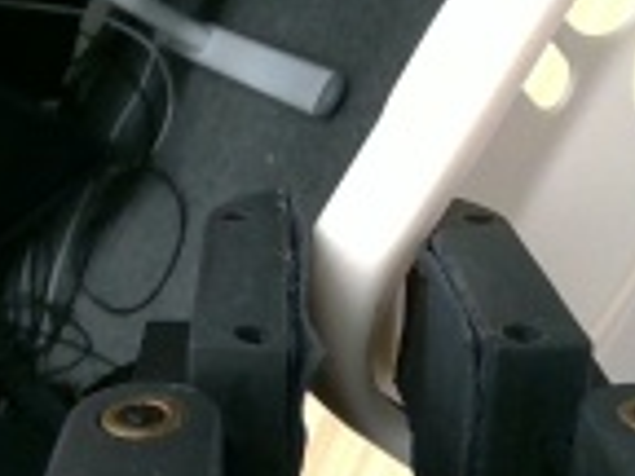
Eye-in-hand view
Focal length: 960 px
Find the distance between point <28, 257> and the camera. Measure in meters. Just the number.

1.80

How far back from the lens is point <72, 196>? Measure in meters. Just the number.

1.73

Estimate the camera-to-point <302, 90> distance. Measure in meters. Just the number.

1.39

